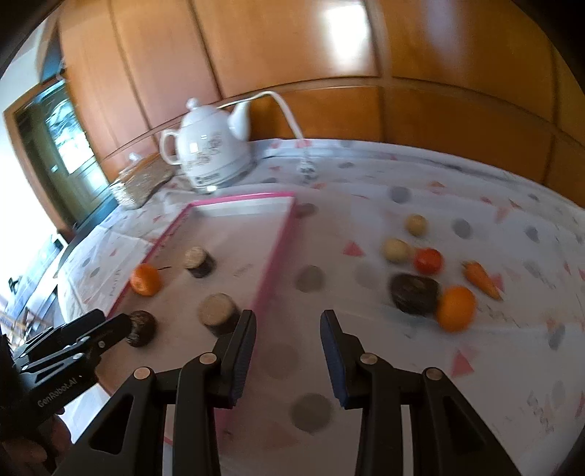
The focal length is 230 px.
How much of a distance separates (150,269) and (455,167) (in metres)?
0.523

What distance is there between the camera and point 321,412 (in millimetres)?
133

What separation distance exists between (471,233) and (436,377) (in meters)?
0.250

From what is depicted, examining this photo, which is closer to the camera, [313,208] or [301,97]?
[313,208]

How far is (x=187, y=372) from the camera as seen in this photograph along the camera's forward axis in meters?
0.066

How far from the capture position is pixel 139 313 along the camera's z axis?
20.4cm

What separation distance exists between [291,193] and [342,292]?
0.478ft

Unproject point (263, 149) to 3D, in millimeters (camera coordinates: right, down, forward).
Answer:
(-52, -240, 470)

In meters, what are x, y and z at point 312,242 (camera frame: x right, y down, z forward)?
(0.030, -0.014, 0.256)

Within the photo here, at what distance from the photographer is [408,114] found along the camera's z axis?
31.0 centimetres

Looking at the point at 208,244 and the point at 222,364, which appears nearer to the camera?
the point at 222,364

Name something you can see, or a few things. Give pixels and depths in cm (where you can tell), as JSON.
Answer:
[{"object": "dark round fruit", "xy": [140, 327], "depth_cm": 19.1}, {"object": "carrot", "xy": [480, 278]}, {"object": "tomato", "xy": [427, 261], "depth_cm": 18.7}, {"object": "pink-rimmed tray", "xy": [272, 256], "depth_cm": 21.2}, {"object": "white electric kettle", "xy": [208, 154], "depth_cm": 37.2}]

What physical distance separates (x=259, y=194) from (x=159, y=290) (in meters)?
0.187

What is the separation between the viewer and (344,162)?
38.6cm

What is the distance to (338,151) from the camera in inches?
15.63

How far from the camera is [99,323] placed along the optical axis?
0.153 metres

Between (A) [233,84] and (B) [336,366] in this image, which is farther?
(A) [233,84]

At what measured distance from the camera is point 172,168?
1.924ft
